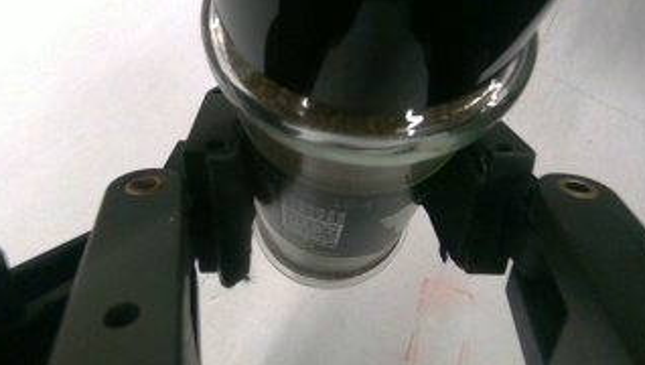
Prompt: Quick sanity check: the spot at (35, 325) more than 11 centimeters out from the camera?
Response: No

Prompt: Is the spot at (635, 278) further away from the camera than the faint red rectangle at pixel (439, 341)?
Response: No

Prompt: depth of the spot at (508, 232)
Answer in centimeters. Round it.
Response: 9

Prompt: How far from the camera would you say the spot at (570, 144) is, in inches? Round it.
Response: 10

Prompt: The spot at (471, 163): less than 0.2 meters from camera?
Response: Yes

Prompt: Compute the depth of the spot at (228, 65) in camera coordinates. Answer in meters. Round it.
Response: 0.07

